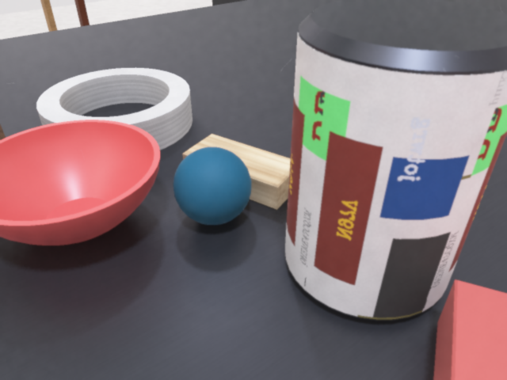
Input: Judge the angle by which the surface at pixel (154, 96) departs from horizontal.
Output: ~90 deg
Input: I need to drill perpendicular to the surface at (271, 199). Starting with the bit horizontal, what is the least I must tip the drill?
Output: ~0 deg
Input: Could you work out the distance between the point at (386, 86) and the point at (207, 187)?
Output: ~4 inches
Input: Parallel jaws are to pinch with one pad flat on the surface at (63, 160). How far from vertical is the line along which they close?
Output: ~51 deg
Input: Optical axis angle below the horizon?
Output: ~36 deg
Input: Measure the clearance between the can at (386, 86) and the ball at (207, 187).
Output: ~1 inch
